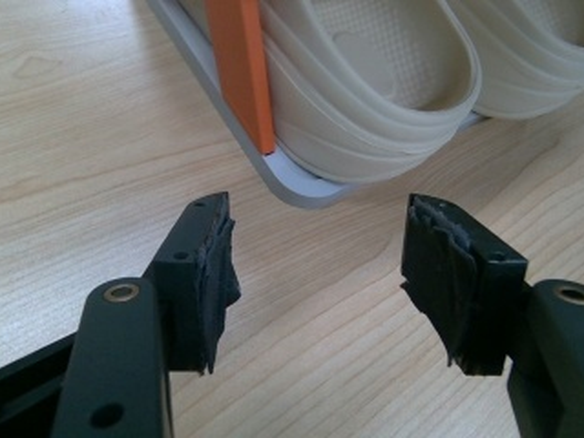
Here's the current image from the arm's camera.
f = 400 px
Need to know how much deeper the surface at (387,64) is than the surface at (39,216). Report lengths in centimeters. 3.0 cm
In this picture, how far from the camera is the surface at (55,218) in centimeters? 15.7 cm
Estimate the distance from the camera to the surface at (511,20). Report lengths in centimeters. 19.3 cm
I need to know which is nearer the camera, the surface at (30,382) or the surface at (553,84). The surface at (30,382)
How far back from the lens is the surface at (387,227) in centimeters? 20.0 cm
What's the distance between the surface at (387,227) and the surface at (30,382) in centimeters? 16.6 cm
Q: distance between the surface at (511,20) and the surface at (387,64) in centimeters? 6.7 cm
